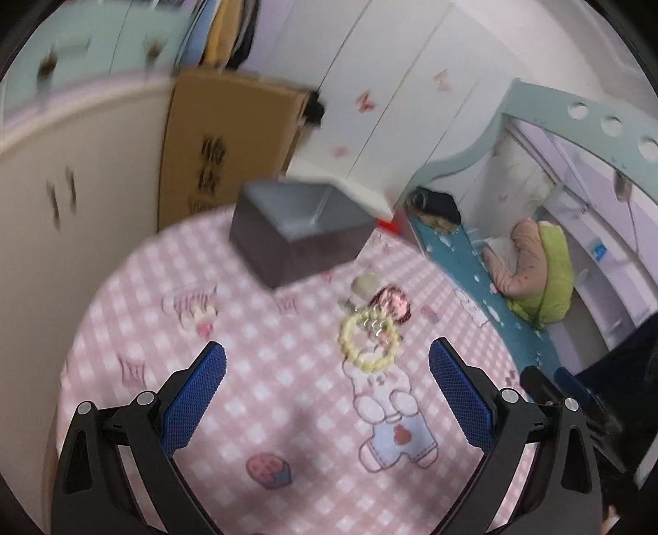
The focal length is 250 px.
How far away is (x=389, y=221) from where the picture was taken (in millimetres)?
1388

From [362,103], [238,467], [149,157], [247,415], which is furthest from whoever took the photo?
[362,103]

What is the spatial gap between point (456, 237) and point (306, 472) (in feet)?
5.499

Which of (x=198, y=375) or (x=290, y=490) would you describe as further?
(x=290, y=490)

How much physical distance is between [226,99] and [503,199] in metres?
1.924

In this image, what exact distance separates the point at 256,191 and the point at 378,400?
0.799ft

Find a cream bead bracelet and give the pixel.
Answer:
[369, 344]

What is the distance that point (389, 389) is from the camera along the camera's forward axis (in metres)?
0.220

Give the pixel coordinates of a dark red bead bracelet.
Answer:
(391, 303)

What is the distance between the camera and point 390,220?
1.389 meters

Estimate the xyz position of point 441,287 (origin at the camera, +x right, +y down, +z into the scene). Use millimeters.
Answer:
(196, 21, 396)

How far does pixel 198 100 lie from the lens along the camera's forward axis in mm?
618

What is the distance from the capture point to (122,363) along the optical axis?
5.34 inches

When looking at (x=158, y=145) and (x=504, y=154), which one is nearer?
(x=158, y=145)

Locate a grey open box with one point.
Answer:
(298, 231)

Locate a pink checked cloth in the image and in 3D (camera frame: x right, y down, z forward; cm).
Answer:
(255, 395), at (-5.2, 9.1, 17.1)

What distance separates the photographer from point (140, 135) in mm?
564

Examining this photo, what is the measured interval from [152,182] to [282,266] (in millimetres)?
916

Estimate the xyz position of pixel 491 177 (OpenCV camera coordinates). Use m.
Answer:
(1.203, -0.703, 1.450)

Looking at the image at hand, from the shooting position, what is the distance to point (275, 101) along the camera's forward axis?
2.093 ft

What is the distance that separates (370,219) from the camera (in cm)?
30.4
